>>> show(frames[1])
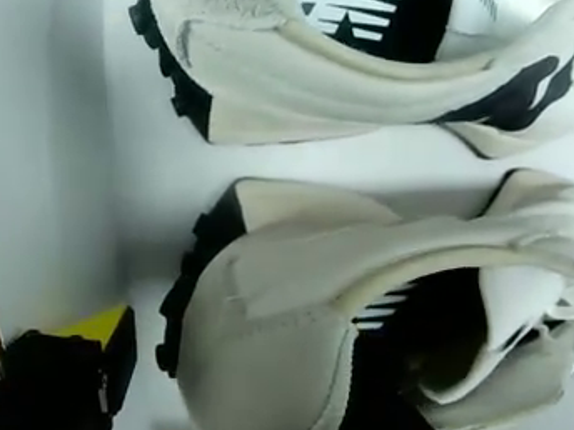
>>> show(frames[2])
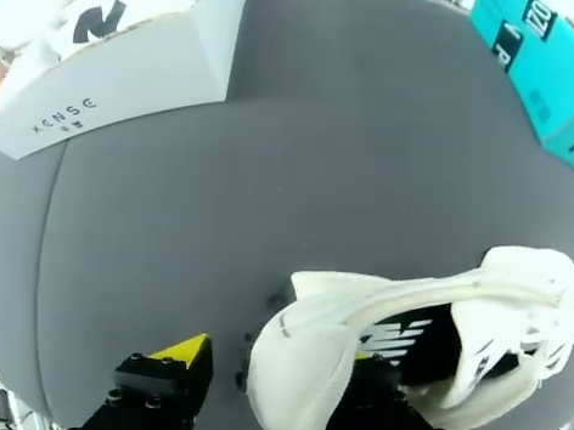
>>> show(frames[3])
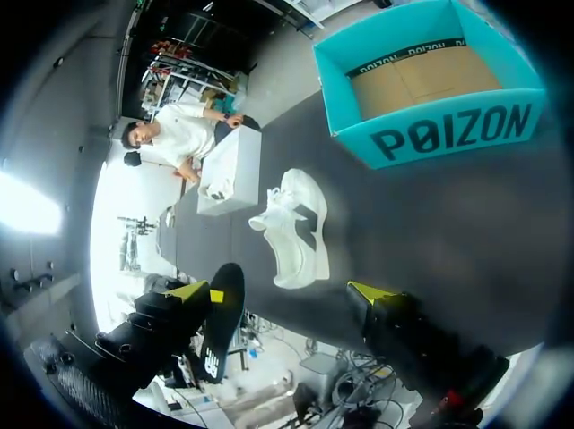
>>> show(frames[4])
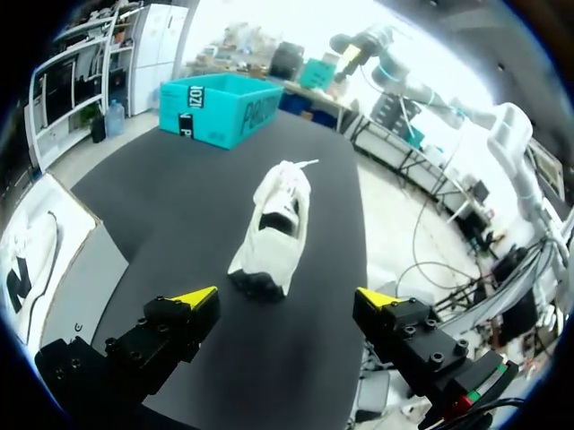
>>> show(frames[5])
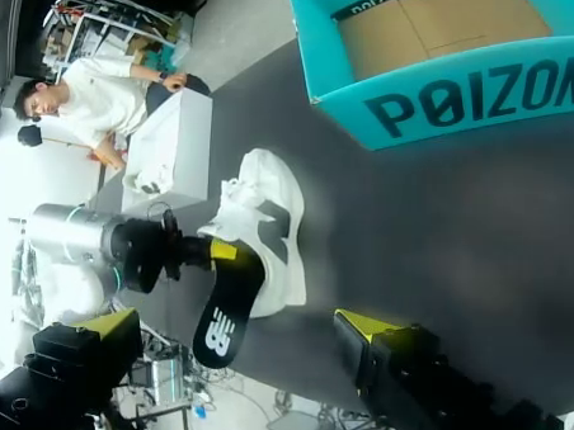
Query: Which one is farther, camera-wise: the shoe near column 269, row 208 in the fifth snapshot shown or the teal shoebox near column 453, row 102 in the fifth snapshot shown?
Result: The shoe.
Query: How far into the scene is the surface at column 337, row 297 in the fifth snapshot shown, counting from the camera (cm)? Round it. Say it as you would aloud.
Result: Thirty-nine centimetres.
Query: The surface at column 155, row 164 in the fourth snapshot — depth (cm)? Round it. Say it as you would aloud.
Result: Thirty-six centimetres.
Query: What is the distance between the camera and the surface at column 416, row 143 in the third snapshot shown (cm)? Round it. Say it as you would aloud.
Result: Twenty-three centimetres.
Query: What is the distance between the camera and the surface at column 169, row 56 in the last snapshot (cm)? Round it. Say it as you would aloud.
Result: Two hundred seventy-one centimetres.
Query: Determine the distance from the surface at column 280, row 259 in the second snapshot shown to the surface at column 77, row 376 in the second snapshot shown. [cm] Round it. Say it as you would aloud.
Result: Twenty-three centimetres.
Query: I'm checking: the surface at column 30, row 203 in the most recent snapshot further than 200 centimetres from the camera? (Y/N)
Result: Y.
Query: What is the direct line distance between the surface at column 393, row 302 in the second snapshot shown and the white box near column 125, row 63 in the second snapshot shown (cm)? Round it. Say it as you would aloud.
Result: Twenty-three centimetres.
